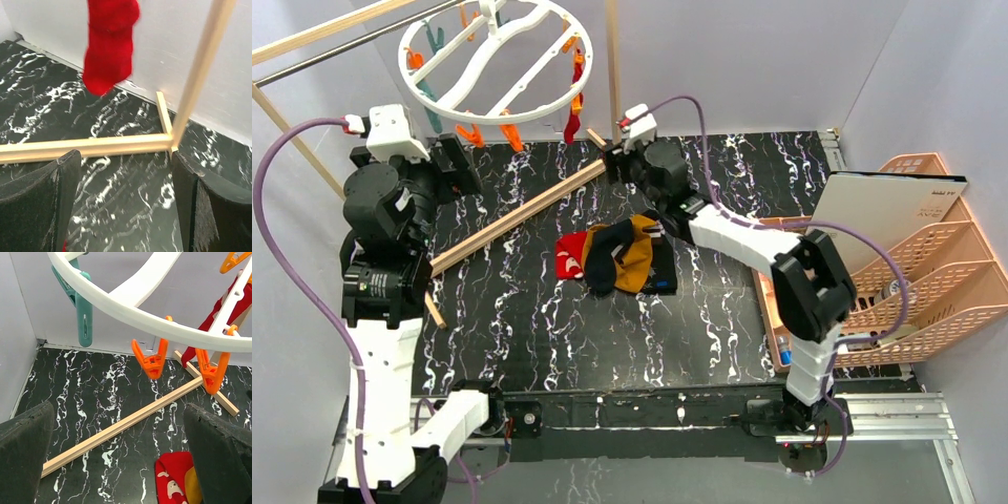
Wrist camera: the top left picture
**Is the gripper to the left of the upright post @ column 203, row 63 in the image?**
Yes

**Along the direction of approach, how far does the upright post @ column 203, row 63 lie ahead of the tips in inches?**
About 6.0 inches

